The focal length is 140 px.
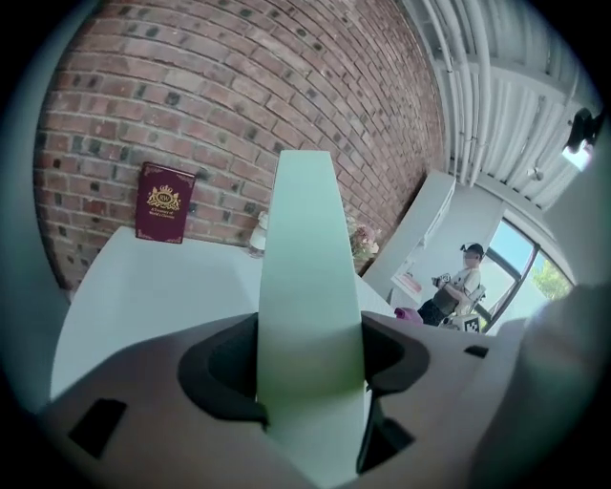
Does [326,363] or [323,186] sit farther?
[323,186]

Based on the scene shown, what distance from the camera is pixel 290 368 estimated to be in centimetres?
7.9

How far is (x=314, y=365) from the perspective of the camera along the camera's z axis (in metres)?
0.08

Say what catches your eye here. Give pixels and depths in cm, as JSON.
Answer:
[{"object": "board", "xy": [305, 249], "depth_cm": 11.3}]

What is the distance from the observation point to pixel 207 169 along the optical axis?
1.202 ft

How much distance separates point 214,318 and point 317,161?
1.180ft

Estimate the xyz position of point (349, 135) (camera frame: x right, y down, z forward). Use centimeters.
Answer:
(20.2, -49.0, 54.6)

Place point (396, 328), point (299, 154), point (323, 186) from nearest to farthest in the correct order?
1. point (396, 328)
2. point (323, 186)
3. point (299, 154)

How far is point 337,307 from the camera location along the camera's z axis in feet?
0.32

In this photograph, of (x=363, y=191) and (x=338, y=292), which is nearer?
(x=338, y=292)

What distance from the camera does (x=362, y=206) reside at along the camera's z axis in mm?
886

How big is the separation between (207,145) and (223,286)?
0.41m

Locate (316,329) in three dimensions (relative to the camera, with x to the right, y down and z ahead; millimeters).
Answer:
(8, 60, 92)

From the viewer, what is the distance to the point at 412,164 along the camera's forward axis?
0.95m

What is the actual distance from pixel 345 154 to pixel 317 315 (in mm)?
706

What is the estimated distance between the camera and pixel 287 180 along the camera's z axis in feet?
0.45

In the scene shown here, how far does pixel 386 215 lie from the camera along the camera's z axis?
1.14 metres

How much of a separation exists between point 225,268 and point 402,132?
1218 mm
